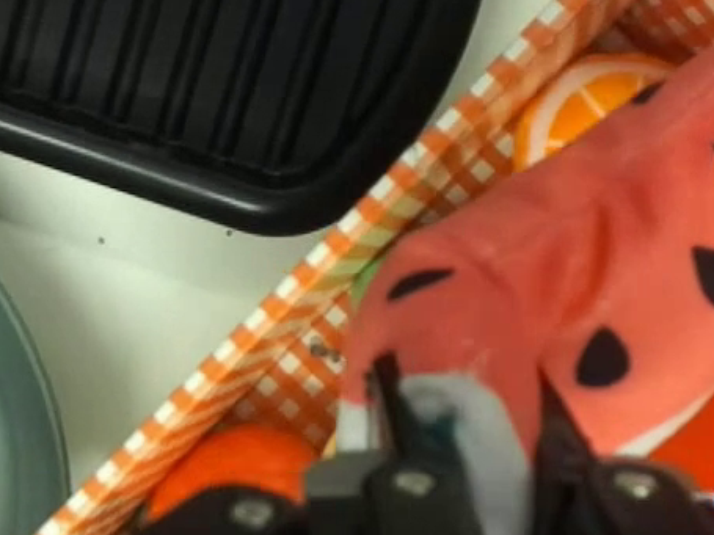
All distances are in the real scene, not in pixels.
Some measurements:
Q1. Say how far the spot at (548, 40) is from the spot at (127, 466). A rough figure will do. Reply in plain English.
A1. The distance from the spot at (548, 40) to the spot at (127, 466) is 14 centimeters.

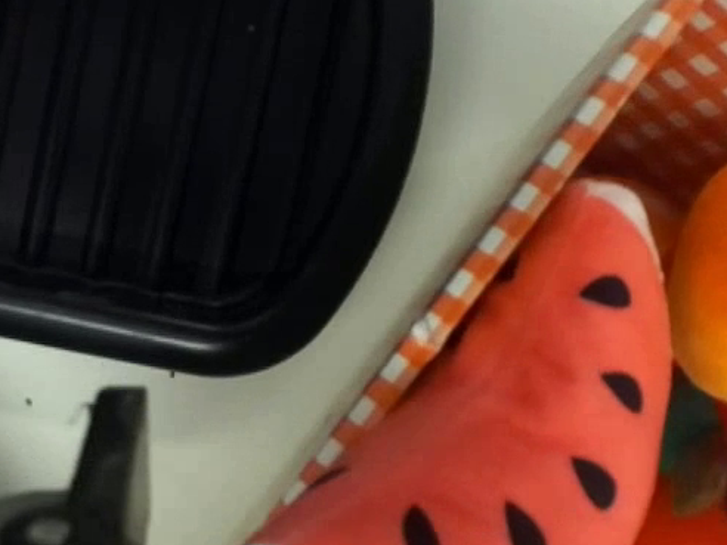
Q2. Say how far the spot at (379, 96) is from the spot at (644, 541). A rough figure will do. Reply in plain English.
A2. The distance from the spot at (379, 96) to the spot at (644, 541) is 13 centimeters.

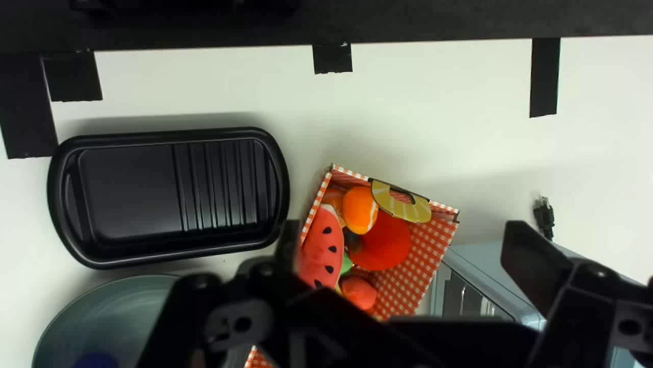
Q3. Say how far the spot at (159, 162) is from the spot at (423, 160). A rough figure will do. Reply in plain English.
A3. The distance from the spot at (159, 162) to the spot at (423, 160) is 35 centimeters.

